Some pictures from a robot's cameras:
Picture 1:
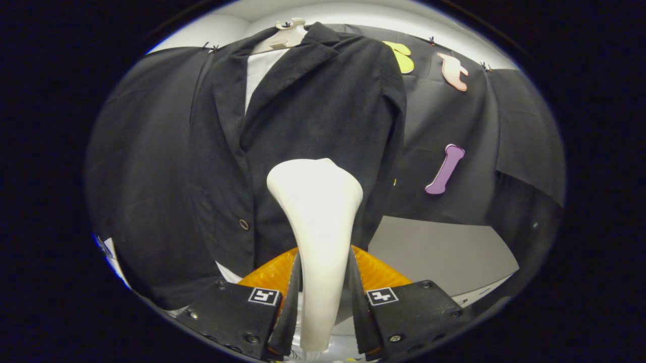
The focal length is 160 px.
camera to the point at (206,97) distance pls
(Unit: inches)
7.6 in.
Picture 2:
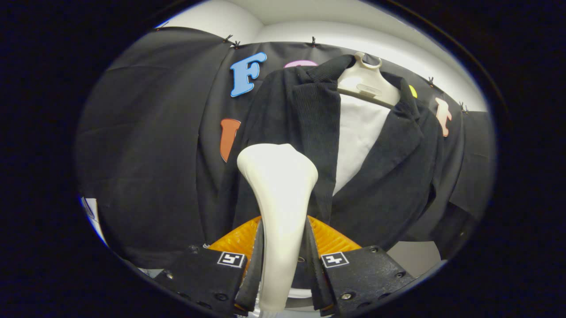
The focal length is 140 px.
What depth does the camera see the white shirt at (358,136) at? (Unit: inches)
7.4 in.
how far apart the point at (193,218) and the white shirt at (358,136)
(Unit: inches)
41.9 in.
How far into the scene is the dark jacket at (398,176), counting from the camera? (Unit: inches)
6.6 in.
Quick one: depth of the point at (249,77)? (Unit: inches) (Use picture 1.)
7.8 in.
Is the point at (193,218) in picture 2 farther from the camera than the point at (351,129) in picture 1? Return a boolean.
True
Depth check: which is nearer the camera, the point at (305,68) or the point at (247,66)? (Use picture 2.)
The point at (305,68).
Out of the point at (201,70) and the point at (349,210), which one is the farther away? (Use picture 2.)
The point at (201,70).
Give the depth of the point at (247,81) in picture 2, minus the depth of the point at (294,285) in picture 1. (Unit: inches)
22.9 in.
